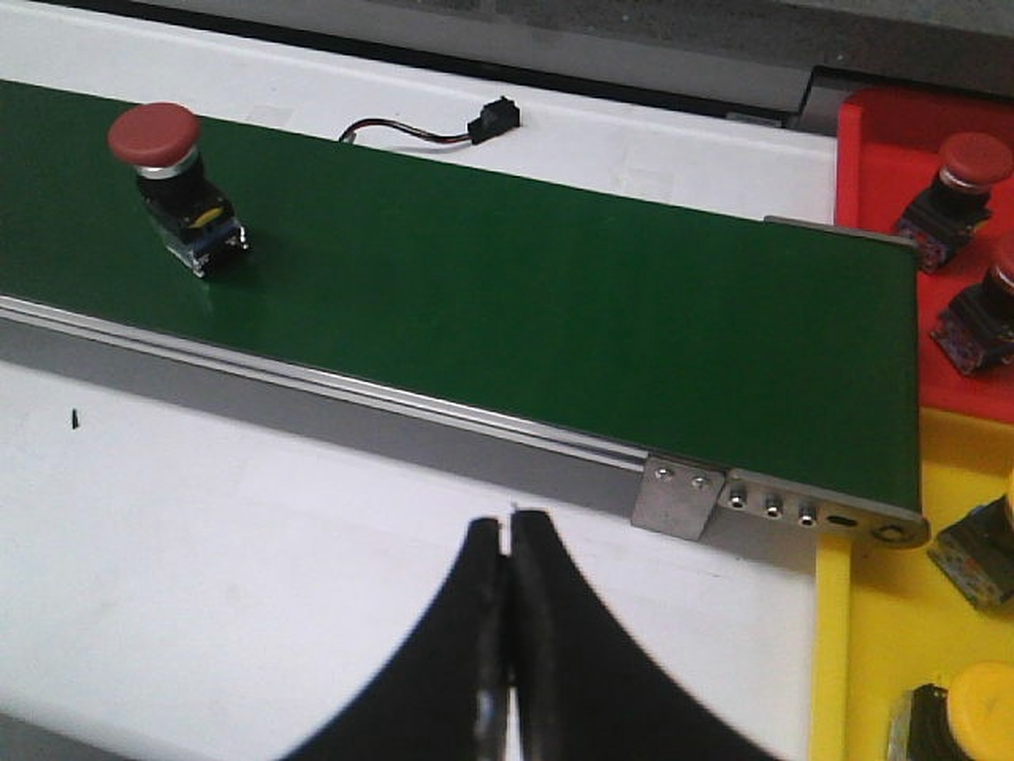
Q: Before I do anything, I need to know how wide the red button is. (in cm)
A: 4
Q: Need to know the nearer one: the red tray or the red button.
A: red button
